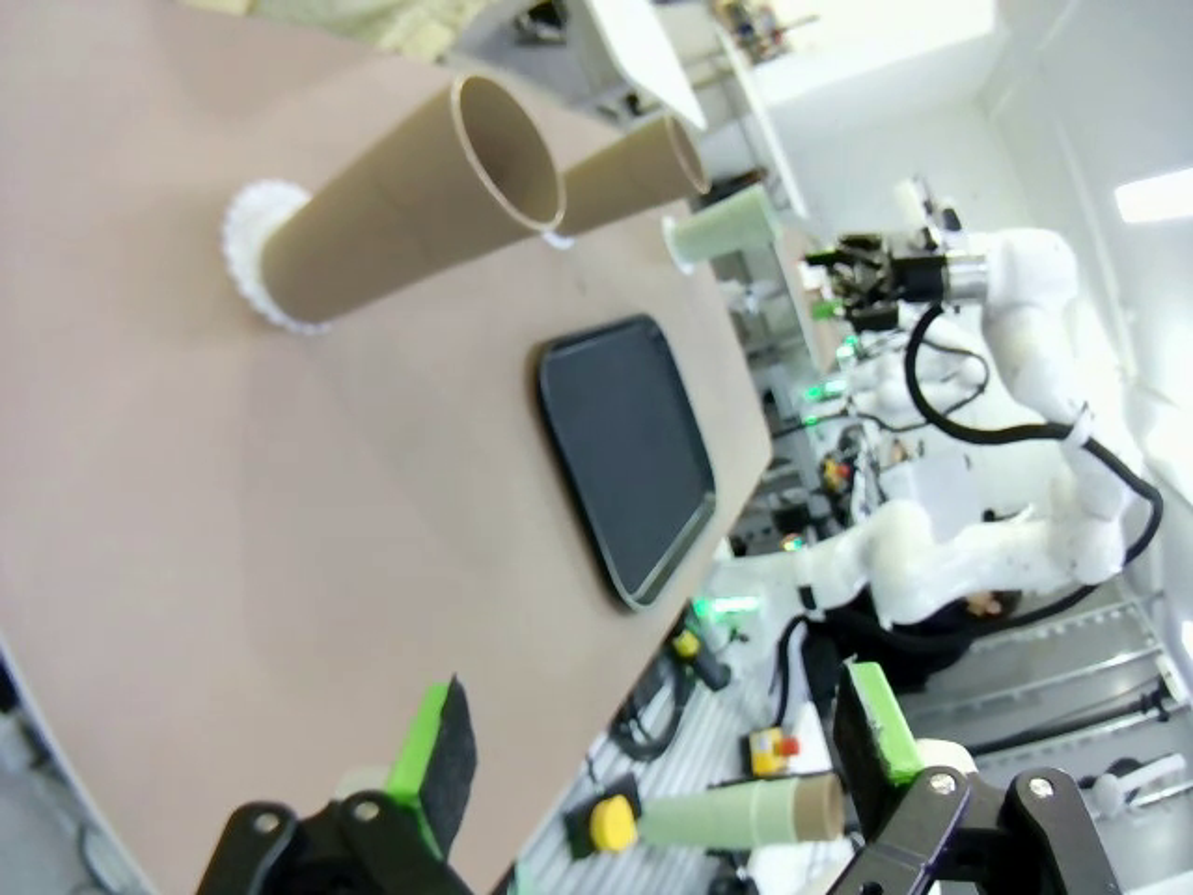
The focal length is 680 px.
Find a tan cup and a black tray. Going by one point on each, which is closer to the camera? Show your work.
Tan cup: at (461, 181), depth ≈ 27.1 cm
Black tray: at (616, 405), depth ≈ 69.7 cm
Compare the depths: 27.1 < 69.7
Answer: tan cup
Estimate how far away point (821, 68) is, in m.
3.363
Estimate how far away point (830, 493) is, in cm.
253.7
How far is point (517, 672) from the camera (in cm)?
45.5
